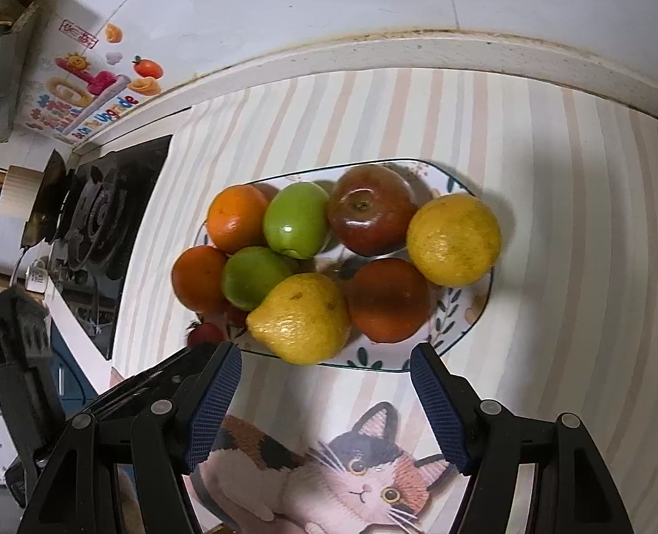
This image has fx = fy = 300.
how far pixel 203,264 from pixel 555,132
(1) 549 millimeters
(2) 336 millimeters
2
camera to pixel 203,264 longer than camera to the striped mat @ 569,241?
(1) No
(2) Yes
2
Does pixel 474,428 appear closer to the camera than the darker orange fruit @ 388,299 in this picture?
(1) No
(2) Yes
2
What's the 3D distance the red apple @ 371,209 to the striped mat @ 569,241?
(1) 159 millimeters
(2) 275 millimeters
1
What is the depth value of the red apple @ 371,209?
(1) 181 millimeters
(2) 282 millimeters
1
